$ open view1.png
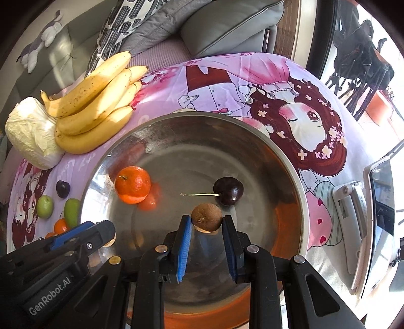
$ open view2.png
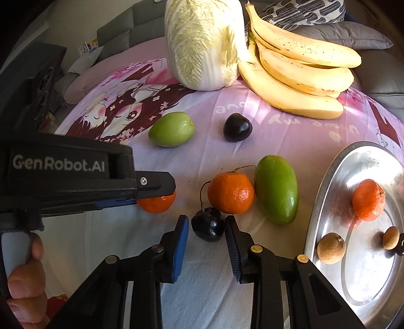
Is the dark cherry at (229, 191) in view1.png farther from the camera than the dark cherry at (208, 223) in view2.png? Yes.
